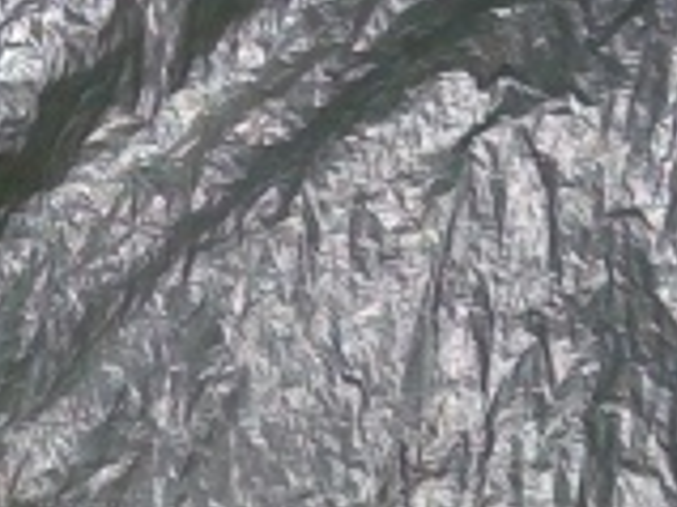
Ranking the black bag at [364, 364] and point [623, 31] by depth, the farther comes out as point [623, 31].
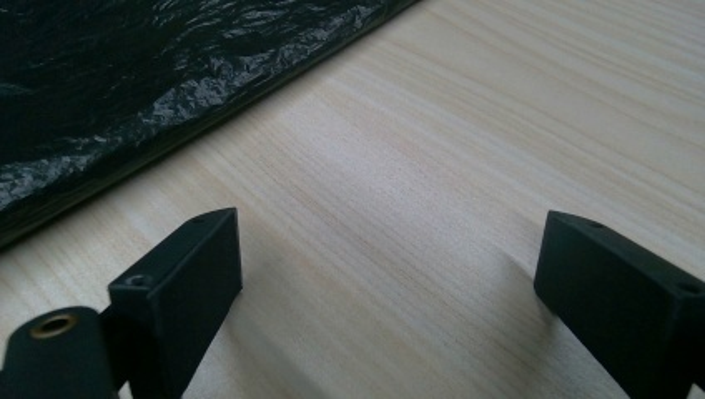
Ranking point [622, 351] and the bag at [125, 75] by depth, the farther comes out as the bag at [125, 75].
